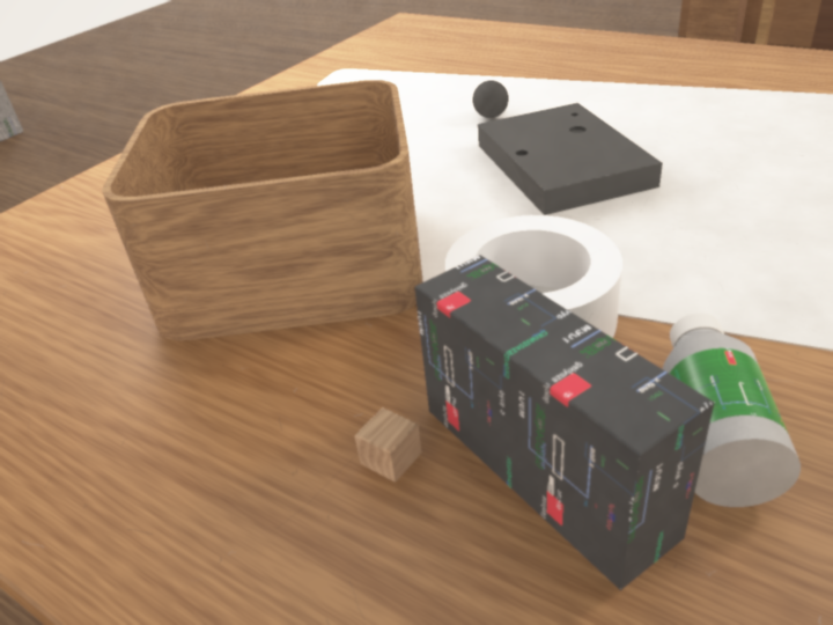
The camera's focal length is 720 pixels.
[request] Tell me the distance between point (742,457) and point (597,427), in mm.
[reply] 98
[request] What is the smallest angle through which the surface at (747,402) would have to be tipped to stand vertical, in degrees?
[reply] 81
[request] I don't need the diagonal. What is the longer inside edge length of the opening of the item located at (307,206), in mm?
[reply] 192
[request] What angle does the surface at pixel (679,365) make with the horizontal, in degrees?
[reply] 53
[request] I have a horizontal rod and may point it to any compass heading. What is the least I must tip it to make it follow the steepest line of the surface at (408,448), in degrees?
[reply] 90
